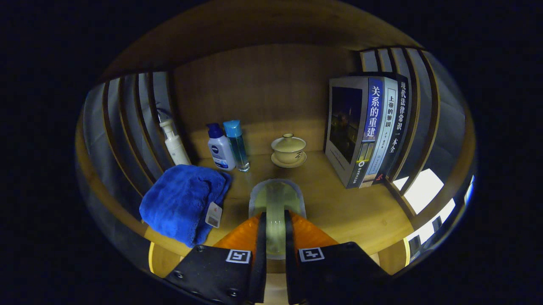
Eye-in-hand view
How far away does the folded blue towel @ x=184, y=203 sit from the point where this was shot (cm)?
17.6cm.

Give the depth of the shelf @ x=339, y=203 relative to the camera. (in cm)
23.8cm.

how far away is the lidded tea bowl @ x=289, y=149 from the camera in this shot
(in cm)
32.1cm.

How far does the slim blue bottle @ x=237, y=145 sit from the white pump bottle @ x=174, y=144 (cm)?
17.4cm.

